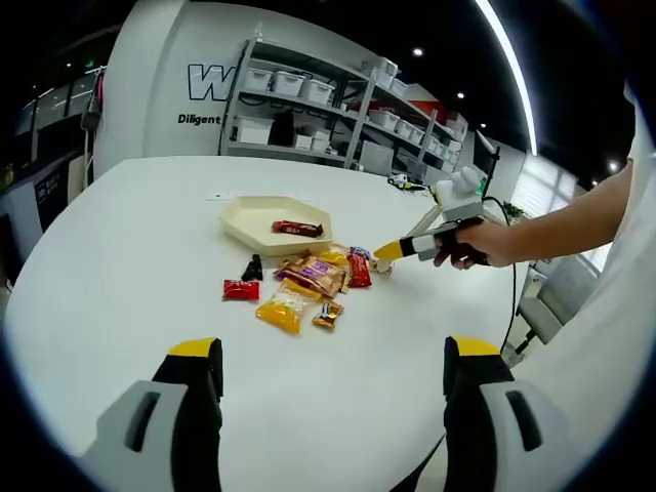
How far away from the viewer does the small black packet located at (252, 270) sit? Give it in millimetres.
274
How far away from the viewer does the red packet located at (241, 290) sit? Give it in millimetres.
236
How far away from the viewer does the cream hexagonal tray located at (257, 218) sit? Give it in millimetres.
414
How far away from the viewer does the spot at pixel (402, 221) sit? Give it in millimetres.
667
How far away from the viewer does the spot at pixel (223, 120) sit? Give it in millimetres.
2006
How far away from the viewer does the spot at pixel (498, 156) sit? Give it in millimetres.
1636
